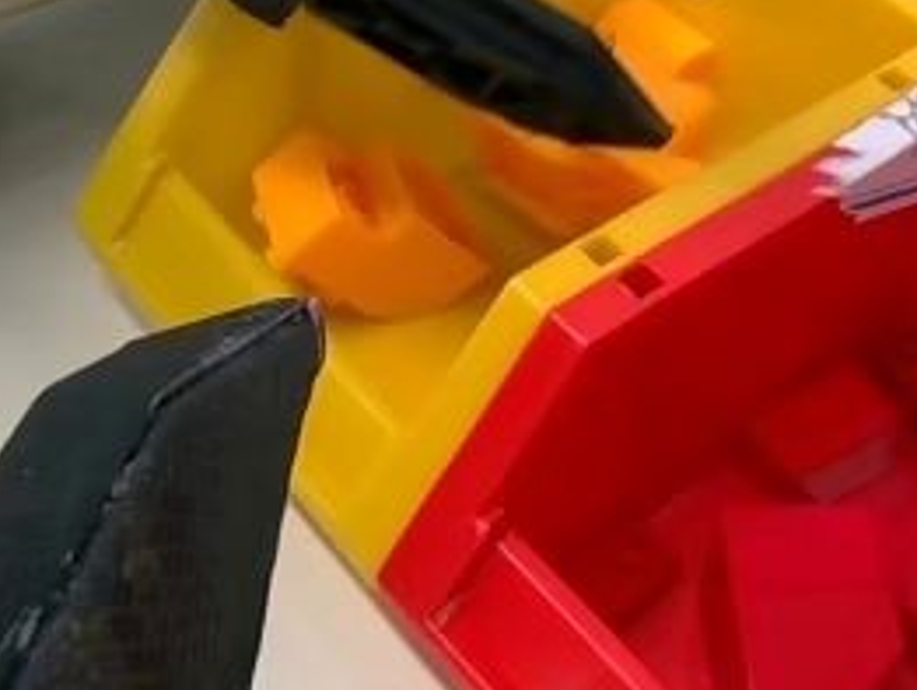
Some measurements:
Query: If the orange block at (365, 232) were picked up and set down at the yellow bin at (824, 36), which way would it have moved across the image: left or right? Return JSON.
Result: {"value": "right"}
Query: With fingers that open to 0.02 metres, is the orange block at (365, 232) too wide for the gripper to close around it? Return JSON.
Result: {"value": true}
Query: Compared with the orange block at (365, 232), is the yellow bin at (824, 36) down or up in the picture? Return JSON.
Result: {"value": "up"}
